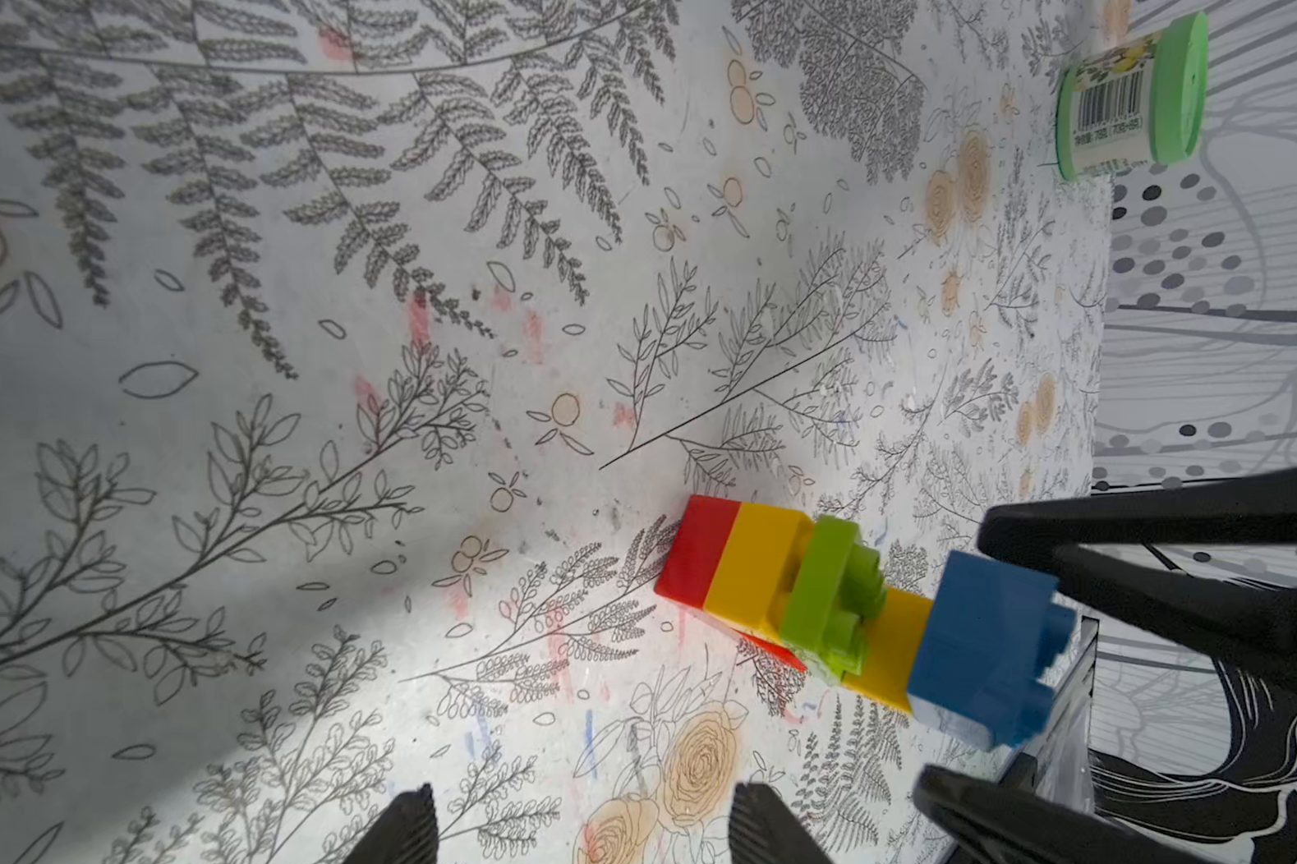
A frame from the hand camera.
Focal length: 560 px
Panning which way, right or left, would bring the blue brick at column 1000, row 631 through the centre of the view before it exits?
Right

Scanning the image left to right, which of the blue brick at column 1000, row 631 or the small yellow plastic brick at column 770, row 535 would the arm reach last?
The blue brick

